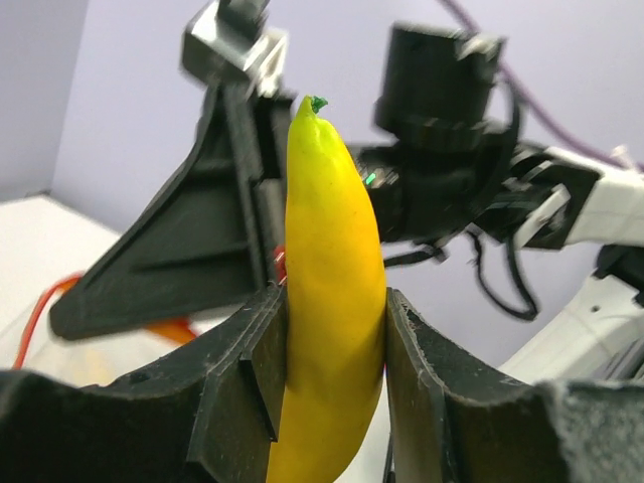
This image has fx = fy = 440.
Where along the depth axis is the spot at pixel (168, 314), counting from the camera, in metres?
That's 0.176 metres.
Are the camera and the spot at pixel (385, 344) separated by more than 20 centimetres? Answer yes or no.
No.
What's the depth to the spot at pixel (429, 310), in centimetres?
Somewhere near 76.4 centimetres.
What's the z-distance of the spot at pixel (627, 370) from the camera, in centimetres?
The depth is 62.5 centimetres.
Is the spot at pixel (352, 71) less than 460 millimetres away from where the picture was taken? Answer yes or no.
No.
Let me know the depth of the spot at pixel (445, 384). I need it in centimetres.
6.8 centimetres or so.
